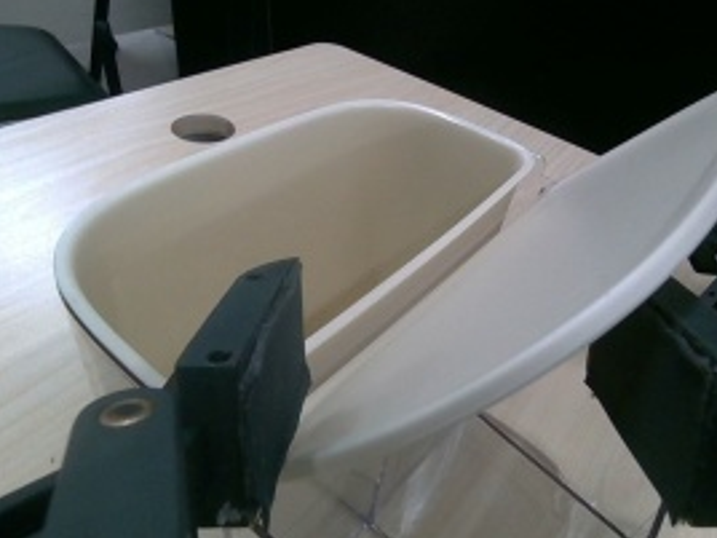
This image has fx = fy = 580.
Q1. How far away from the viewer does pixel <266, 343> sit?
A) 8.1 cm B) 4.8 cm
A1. A

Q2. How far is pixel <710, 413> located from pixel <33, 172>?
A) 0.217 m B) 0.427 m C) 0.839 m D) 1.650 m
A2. B

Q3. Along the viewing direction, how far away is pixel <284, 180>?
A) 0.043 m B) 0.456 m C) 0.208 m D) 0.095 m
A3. C

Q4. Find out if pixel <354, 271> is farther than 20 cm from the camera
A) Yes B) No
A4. A

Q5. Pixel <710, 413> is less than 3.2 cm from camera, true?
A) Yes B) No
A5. B

